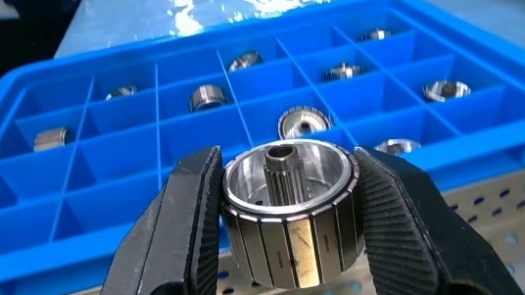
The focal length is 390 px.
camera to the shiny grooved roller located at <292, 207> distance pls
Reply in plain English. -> Looking through the camera, the shiny grooved roller located at <292, 207> is about 80 millimeters away.
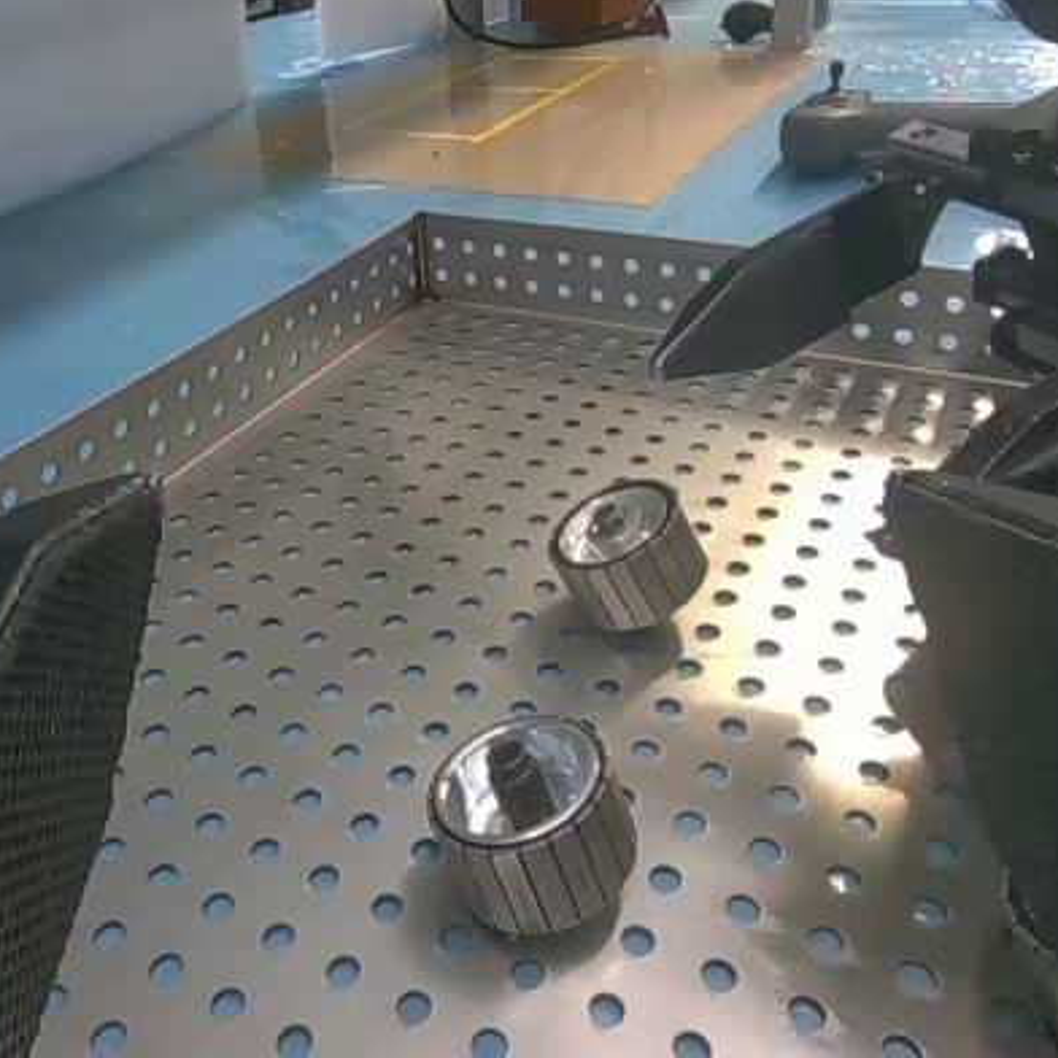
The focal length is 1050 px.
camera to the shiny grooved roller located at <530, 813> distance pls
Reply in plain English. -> Looking through the camera, the shiny grooved roller located at <530, 813> is about 186 millimeters away.
